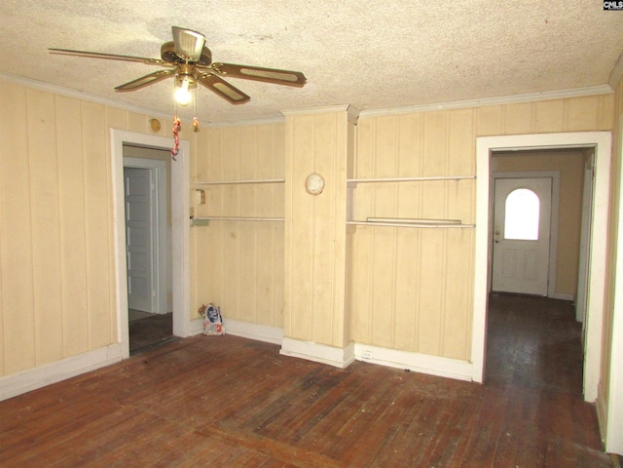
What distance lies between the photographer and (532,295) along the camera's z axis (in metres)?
7.04

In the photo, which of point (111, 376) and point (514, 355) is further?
point (514, 355)

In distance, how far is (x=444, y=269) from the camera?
3715 millimetres

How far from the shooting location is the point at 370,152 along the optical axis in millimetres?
3982

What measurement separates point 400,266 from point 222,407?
196 cm

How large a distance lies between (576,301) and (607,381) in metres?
3.65

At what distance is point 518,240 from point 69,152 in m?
6.70

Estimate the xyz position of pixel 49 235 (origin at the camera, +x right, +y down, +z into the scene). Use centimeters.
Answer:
(-214, 1, 339)

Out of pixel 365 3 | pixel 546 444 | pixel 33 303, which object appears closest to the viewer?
pixel 365 3

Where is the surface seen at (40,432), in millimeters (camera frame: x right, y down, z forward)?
(-1787, 1306, 2740)

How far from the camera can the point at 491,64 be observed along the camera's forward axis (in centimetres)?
266

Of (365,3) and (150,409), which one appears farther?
(150,409)

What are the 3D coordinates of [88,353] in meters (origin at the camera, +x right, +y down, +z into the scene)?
(-1.98, 1.06, 3.69)

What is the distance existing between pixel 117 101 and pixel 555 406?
14.6 ft

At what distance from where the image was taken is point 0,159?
10.0 feet

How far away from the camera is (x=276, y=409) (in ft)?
10.2

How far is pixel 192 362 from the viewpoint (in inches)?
157

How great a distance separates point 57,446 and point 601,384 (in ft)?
12.3

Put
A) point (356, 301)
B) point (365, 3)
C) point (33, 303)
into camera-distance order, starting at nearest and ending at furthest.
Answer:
point (365, 3) → point (33, 303) → point (356, 301)

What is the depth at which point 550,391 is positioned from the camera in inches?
136

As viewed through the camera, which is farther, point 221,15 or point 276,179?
point 276,179

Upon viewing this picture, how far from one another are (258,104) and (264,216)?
4.12ft

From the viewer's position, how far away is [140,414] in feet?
9.82
